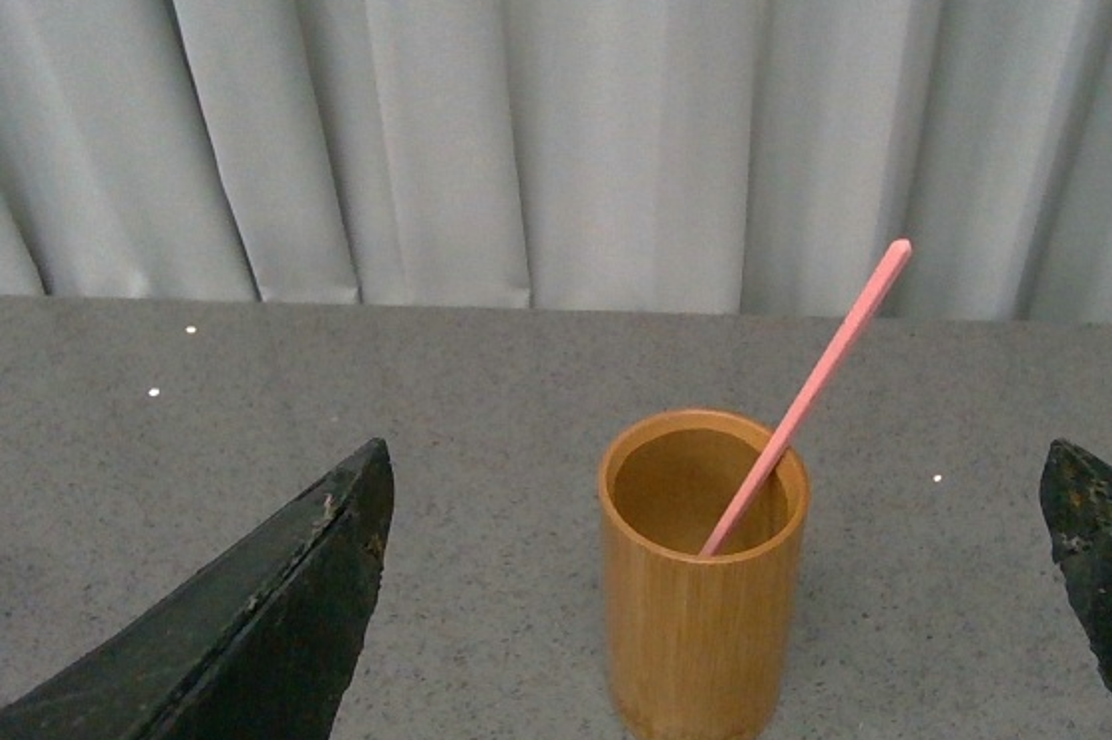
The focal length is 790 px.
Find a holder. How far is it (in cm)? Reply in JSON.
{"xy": [701, 601], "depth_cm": 28.6}
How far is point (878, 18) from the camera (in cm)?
53.3
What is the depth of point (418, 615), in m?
0.40
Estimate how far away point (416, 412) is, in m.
0.53
